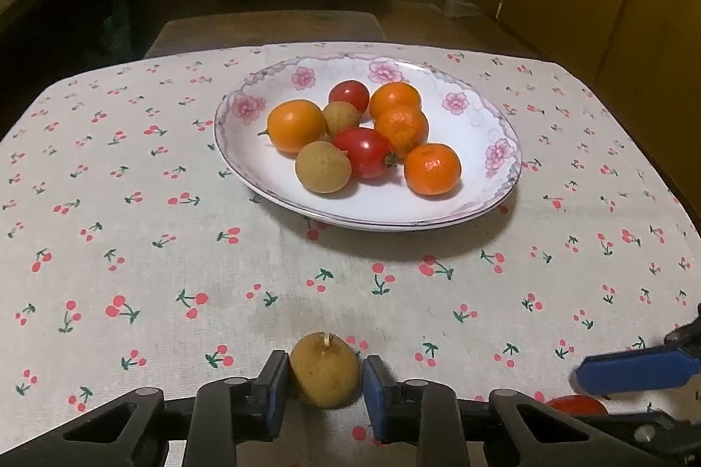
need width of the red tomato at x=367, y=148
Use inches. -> About 1.0 inches, judging by the image.
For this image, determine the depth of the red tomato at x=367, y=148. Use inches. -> Estimated at 8.7 inches.
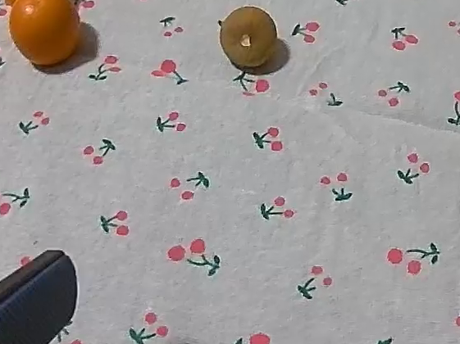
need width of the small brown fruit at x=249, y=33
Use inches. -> About 1.0 inches, judging by the image.
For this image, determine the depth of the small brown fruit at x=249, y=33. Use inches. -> Estimated at 10.4 inches.
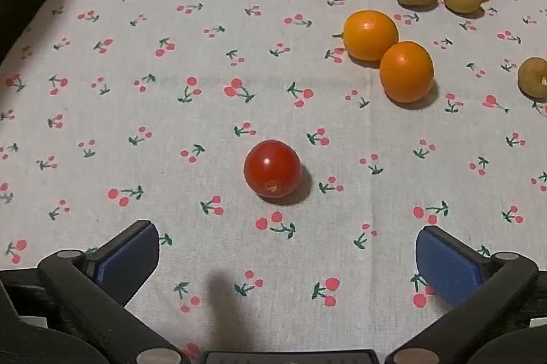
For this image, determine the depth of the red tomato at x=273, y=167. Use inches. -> Estimated at 8.2 inches.
